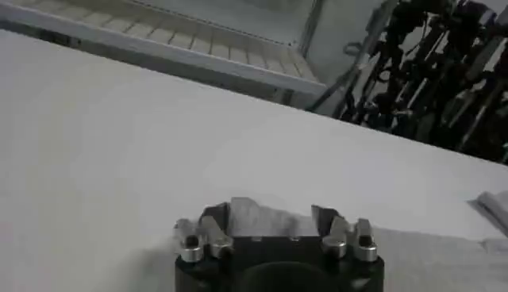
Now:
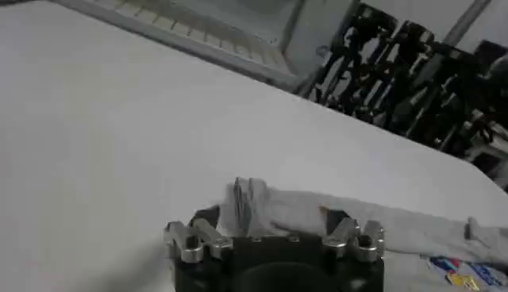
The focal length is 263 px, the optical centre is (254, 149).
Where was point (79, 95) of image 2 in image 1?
out of view
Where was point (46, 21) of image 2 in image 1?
out of view
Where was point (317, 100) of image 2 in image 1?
[347, 109]
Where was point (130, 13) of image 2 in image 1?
[119, 29]
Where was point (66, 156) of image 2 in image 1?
out of view
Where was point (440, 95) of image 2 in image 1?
[505, 88]
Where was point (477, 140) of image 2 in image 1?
out of view
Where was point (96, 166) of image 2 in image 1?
out of view
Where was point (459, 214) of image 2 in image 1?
out of view
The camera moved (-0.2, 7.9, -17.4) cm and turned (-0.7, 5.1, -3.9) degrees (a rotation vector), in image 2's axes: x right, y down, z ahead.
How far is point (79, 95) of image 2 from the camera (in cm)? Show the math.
Match in image 1: out of view, so can't triangulate
Estimated depth ≈ 32.7 cm
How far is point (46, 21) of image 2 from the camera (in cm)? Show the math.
Match in image 1: out of view, so can't triangulate
Estimated depth ≈ 43.8 cm
